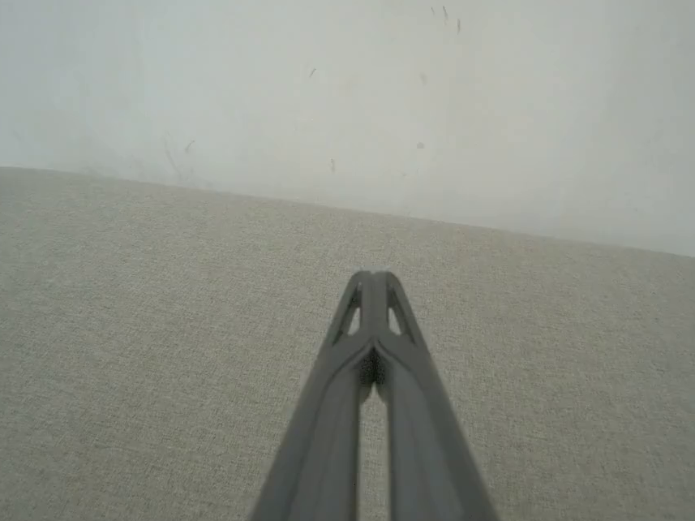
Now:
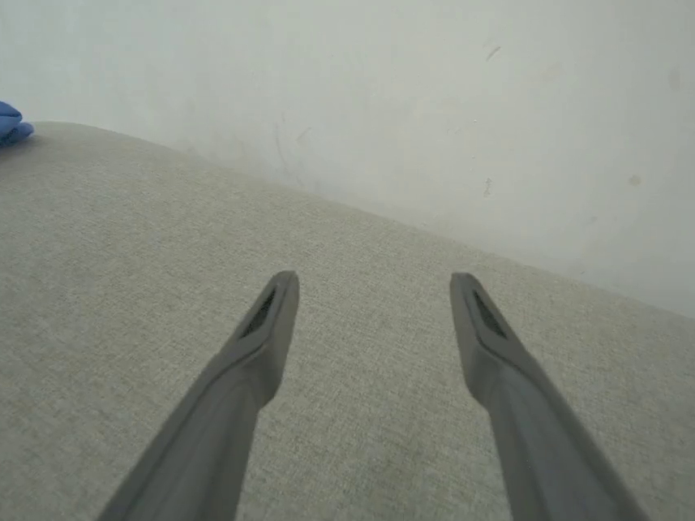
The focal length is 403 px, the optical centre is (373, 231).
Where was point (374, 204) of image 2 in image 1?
[258, 190]
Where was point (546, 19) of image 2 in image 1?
[340, 49]
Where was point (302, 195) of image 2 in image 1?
[198, 189]
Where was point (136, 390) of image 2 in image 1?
[122, 297]
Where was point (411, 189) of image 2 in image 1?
[282, 174]
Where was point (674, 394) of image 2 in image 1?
[418, 253]
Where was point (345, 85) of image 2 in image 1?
[216, 105]
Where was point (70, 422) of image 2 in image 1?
[91, 315]
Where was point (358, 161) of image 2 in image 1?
[238, 159]
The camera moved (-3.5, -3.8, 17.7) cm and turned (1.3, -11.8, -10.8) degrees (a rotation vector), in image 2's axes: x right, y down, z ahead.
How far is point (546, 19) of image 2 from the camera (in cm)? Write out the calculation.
In image 1: (340, 49)
Lens distortion: small
With the camera's turn undone = (340, 49) rotated by (-1.3, 11.8, 10.8) degrees = (457, 62)
Parallax in x = 457 - 546 = -89 px
Pixels from centre = 457 - 373 = 84 px
Depth = (focal length * move right - pixels from centre * move ahead) / parallax = (403 * (-3.5) - 84 * 17.7) / (-89) = (-1410.5 - 1486.8) / (-89) = -2897.3 / (-89) = 32.6 cm
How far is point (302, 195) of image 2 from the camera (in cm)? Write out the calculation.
In image 1: (198, 189)
Lens distortion: small
With the camera's turn undone = (198, 189) rotated by (-1.3, 11.8, 10.8) degrees = (299, 178)
Parallax in y = 178 - 195 = -17 px
Pixels from centre = 178 - 231 = -53 px
Depth = (focal length * move down - pixels from centre * move ahead) / parallax = (403 * (-3.8) - (-53) * 17.7) / (-17) = (-1531.4 - (-938.1)) / (-17) = -593.3 / (-17) = 34.9 cm
